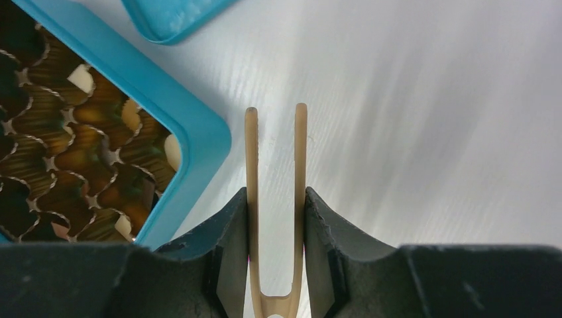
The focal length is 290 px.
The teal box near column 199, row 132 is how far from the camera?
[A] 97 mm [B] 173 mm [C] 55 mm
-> B
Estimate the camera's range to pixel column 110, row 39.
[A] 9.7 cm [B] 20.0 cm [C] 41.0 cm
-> B
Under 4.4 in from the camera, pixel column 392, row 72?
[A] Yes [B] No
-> B
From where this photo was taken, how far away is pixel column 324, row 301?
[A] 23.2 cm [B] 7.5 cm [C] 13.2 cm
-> B
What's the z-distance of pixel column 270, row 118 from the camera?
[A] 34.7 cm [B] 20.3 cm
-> B
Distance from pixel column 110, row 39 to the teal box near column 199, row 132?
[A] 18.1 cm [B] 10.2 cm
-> B
